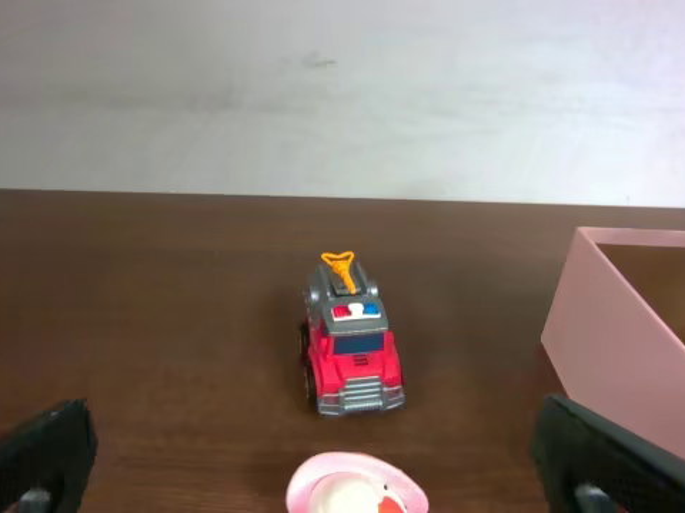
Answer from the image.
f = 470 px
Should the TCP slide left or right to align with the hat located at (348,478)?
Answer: Right for the hat located at (348,478).
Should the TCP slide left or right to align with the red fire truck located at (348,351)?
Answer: Right for the red fire truck located at (348,351).
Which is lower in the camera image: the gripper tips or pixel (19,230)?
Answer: In the camera image, the gripper tips appear lower than pixel (19,230).
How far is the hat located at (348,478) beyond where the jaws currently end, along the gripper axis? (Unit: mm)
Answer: Close to 79 mm.
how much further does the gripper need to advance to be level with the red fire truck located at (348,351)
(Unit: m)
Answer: 0.170 m more.
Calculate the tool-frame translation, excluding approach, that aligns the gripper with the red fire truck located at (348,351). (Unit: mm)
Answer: Move the gripper 21 mm right and 113 mm down.
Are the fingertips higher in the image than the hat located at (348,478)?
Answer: Yes.
